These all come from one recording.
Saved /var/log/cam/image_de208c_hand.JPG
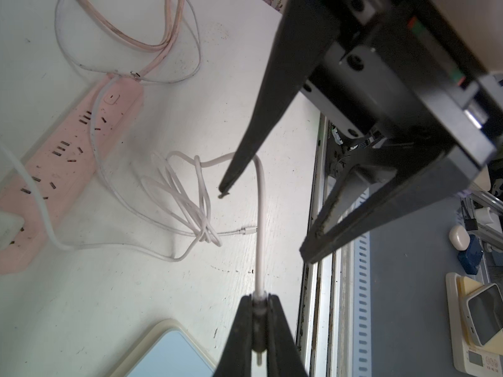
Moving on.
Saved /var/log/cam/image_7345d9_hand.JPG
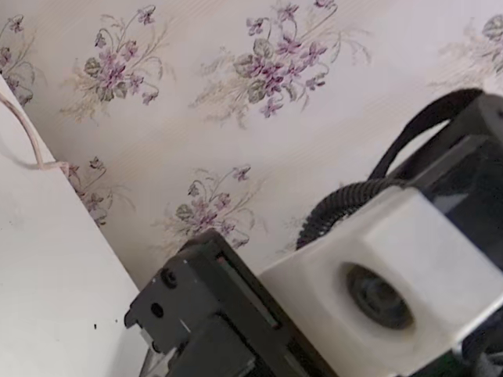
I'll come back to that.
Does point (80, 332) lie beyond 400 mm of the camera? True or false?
True.
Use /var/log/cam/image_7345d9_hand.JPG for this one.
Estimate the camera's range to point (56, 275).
559 mm.
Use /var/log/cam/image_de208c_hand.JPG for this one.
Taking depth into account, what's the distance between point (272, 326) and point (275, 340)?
6 mm.
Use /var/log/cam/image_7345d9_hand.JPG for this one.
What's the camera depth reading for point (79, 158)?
763 mm.
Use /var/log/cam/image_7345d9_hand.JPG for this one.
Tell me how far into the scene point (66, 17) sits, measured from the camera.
708 mm.
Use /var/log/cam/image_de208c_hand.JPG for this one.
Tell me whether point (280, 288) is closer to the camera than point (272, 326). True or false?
False.
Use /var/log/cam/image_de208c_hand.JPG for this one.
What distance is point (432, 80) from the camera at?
75 mm.
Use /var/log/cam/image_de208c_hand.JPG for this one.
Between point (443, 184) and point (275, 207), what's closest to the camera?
Point (443, 184).
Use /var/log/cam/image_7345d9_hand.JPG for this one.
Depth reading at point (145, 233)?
800 mm.
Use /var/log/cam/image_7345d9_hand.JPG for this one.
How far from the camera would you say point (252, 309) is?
199 mm.
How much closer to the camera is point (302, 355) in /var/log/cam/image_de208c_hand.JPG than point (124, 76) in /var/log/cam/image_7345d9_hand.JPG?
433 mm.
